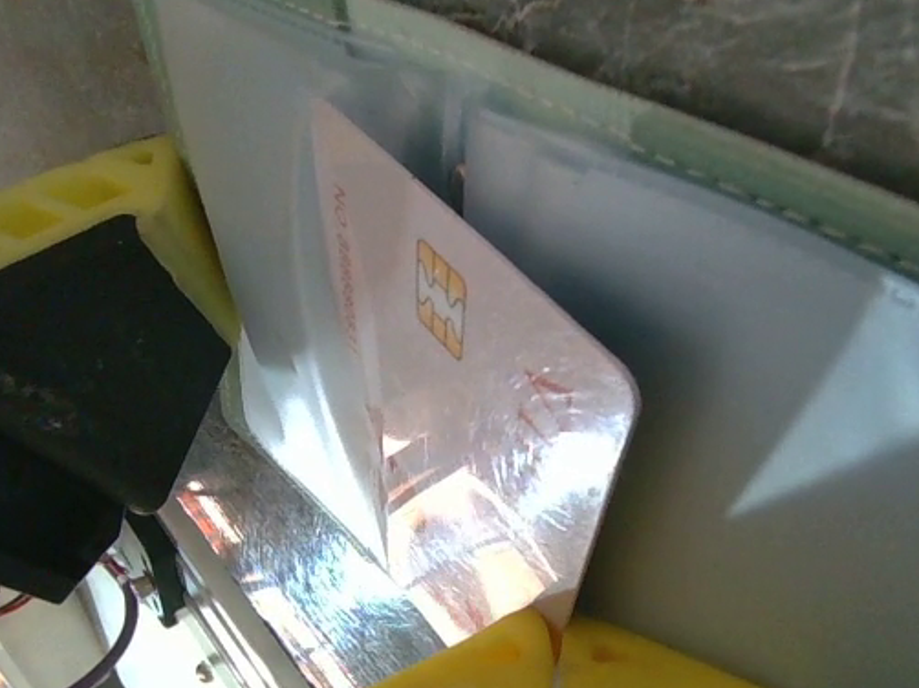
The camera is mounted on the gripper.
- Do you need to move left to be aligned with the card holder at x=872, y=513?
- no
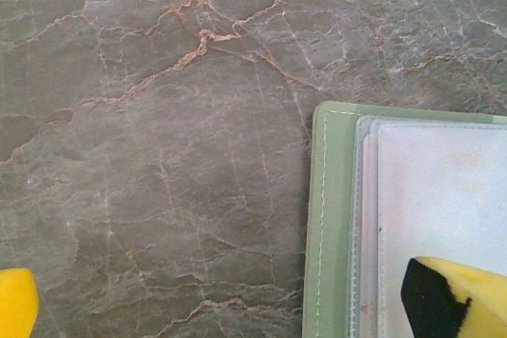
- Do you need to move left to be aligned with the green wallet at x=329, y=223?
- no
